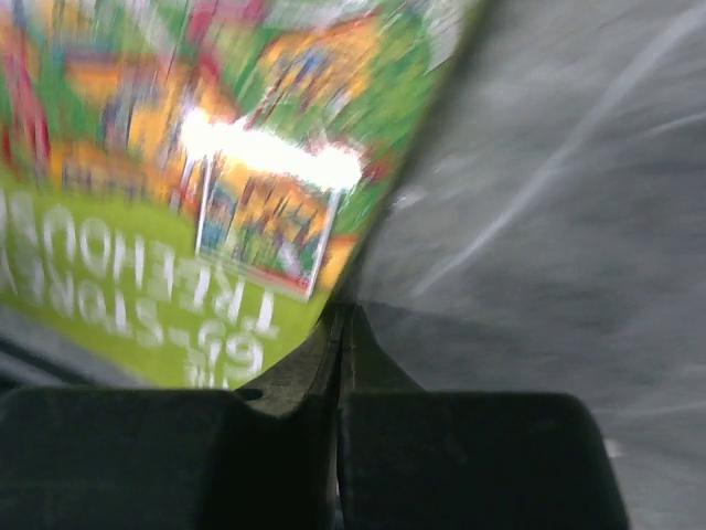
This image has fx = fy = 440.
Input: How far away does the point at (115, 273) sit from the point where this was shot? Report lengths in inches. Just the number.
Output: 5.7
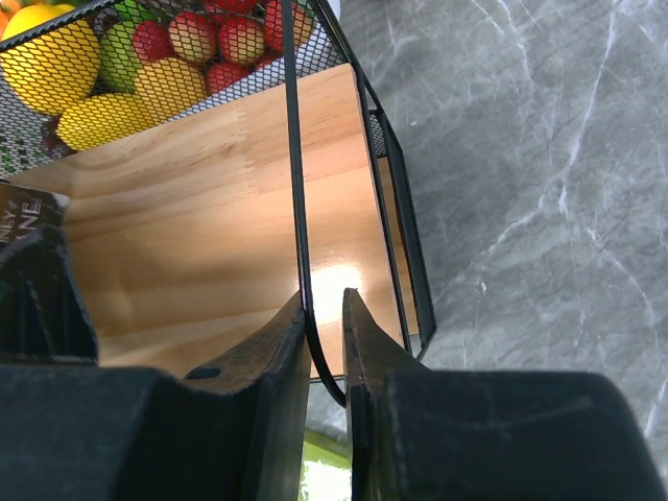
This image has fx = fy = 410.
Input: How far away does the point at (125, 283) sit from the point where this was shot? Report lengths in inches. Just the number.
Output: 9.2
